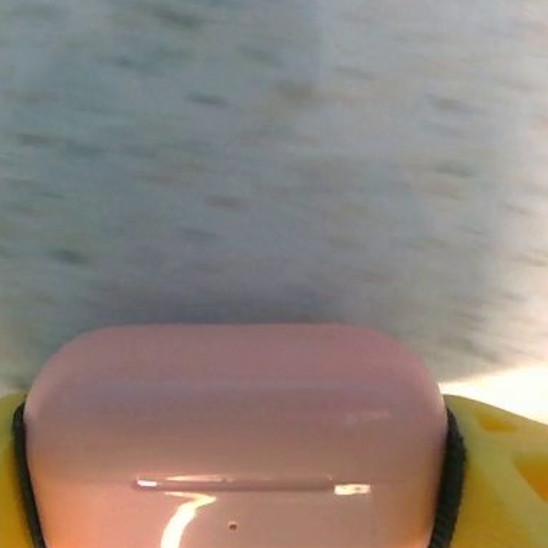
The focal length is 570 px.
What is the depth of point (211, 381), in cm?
7.0
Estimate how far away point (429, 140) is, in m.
0.088
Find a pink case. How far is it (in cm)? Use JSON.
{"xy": [185, 442], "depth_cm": 6.8}
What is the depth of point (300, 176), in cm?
8.9
